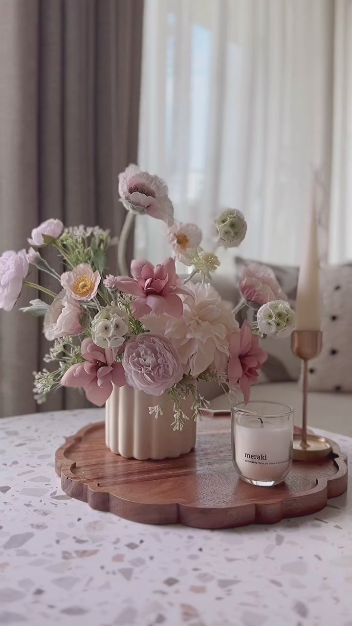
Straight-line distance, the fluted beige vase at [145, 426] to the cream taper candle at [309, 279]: 27.4 cm.
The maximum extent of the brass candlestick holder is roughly 16.3 cm.
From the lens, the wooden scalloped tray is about 99.6 cm away.
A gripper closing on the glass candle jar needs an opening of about 6.9 cm.
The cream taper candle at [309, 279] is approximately 2.5 cm in width.
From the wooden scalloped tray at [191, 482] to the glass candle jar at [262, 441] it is 9.6 cm.
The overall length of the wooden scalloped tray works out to 32.1 cm.
